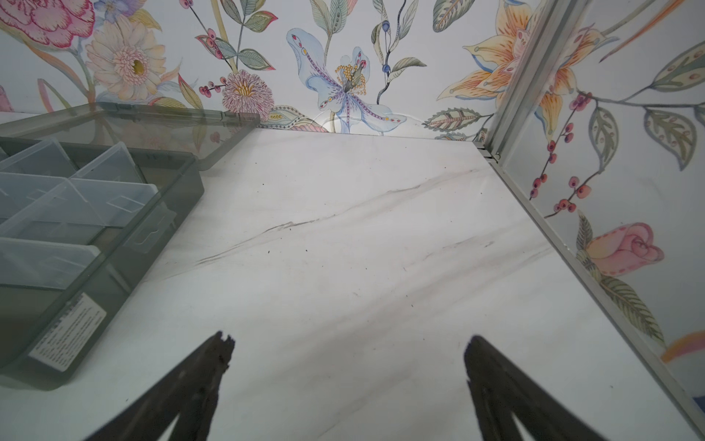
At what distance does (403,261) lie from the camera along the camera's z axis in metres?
0.24

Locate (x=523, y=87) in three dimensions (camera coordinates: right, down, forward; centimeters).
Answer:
(29.3, -18.4, 40.2)

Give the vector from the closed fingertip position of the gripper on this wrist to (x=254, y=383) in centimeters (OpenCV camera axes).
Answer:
(-5.8, 5.9, 6.9)

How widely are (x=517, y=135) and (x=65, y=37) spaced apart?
767mm

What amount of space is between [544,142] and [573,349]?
30.5 cm

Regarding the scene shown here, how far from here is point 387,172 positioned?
1.162 feet

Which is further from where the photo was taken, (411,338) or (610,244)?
(610,244)

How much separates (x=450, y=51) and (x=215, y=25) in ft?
1.24

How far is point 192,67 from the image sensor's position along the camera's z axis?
1.379 ft

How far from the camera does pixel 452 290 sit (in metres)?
0.22

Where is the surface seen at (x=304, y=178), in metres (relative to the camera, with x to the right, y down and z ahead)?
(-0.053, -0.037, 0.331)

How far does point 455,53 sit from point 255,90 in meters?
0.35

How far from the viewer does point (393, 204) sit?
30.5 centimetres

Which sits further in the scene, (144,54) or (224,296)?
(144,54)

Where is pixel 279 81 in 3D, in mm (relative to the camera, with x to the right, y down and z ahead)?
(-113, -208, 436)

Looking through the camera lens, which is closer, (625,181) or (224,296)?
(224,296)

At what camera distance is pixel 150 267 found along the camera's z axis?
220 mm

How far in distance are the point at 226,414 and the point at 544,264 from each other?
0.30 metres

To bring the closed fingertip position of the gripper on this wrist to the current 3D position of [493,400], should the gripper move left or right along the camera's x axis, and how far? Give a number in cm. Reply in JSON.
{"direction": "right", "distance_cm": 5.0}

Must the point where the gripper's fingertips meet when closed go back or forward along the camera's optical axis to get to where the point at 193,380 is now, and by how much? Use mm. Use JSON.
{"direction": "back", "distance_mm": 18}

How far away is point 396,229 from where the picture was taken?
0.896 ft

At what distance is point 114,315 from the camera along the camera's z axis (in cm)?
18.4

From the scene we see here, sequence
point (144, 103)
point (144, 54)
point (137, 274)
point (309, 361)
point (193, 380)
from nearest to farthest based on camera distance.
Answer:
point (193, 380) < point (309, 361) < point (137, 274) < point (144, 54) < point (144, 103)

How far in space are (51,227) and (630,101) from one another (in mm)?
619

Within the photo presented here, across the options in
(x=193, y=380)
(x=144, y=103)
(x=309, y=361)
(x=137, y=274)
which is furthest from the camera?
(x=144, y=103)

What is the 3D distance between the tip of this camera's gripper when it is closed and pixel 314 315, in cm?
11.2

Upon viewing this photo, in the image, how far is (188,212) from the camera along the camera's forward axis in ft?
0.88
